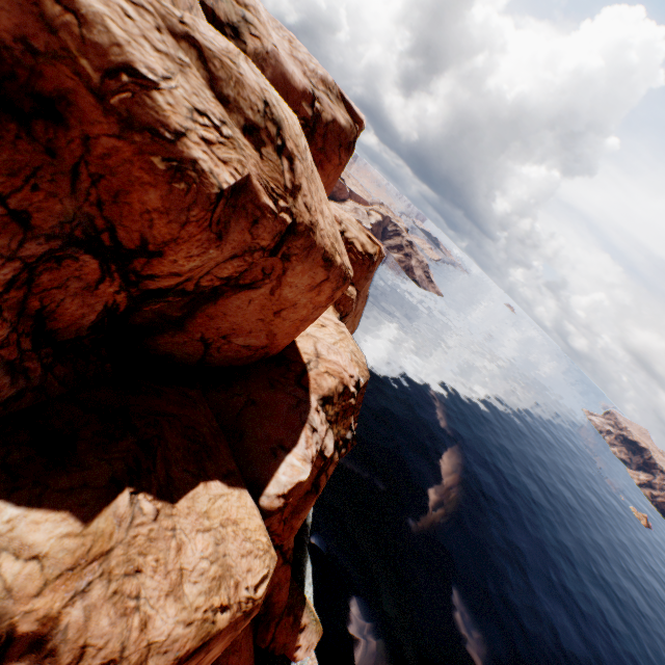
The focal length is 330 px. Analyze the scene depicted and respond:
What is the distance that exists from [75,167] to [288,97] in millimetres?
12380

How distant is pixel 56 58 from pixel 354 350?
22.3 meters

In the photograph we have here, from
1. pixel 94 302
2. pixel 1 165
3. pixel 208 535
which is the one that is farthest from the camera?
pixel 208 535

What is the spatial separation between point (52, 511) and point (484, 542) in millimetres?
55775

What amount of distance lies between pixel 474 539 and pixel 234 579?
46.6m

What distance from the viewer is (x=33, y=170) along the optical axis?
7648mm

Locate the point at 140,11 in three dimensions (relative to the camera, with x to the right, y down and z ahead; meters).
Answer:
(-5.19, -8.68, 9.00)

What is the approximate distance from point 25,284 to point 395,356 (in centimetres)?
6774

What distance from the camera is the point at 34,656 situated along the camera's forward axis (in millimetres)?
6973

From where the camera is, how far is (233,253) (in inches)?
475

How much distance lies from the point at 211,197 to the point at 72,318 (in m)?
5.43

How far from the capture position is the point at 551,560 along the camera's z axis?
186 feet

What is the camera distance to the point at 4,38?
699 cm

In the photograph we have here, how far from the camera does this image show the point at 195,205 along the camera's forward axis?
9.58m

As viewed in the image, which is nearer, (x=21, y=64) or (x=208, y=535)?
(x=21, y=64)

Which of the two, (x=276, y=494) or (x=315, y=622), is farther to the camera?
(x=315, y=622)

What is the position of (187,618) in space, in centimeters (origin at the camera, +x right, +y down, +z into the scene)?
(-443, 876, 1017)

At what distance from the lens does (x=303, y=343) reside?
943 inches

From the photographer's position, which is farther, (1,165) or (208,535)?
(208,535)

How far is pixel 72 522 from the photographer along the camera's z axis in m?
8.07

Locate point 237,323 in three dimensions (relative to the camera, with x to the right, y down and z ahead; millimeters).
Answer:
(-4785, -445, 16734)

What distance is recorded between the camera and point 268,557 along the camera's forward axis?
14266 millimetres

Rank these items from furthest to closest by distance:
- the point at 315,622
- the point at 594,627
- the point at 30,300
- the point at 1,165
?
the point at 594,627 > the point at 315,622 > the point at 30,300 > the point at 1,165
